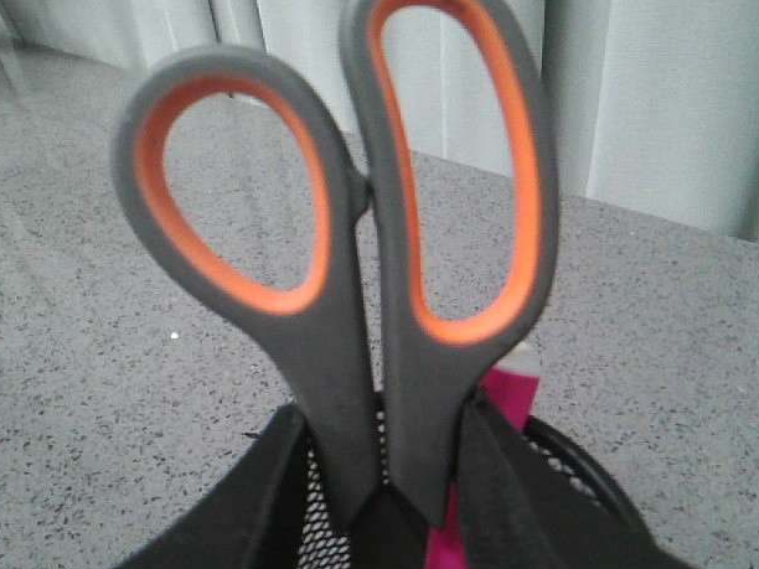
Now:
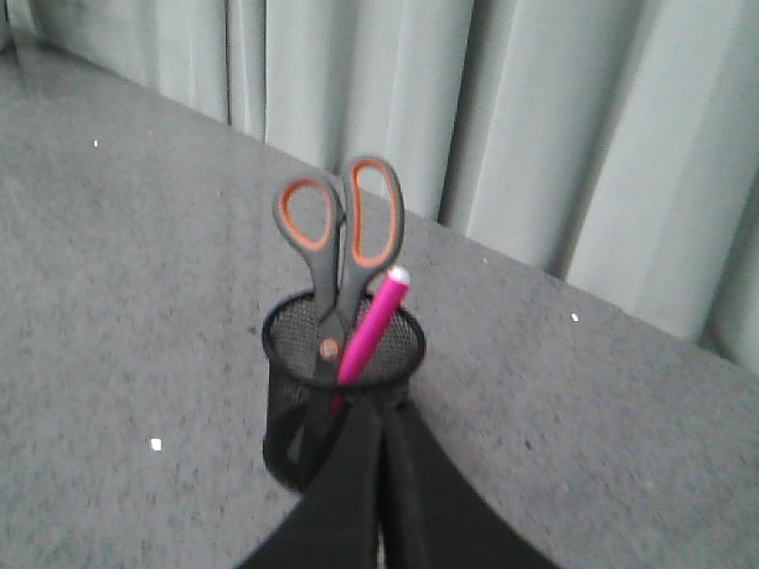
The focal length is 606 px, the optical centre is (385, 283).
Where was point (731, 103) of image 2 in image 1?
out of view
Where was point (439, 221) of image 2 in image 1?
hidden
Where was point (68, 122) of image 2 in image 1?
[24, 126]
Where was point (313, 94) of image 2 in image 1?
[327, 26]
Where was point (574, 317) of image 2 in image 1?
out of view
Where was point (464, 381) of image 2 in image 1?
[666, 486]
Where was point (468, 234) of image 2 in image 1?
[590, 194]
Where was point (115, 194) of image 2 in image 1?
[64, 213]
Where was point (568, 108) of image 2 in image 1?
out of view
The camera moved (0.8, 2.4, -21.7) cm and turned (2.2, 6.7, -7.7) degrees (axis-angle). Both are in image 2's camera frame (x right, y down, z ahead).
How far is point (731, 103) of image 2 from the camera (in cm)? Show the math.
In image 1: out of view, so can't triangulate
Depth by eye: about 44.6 cm
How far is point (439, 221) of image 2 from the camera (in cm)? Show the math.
In image 1: hidden, so can't triangulate
Depth by eye: about 69.0 cm
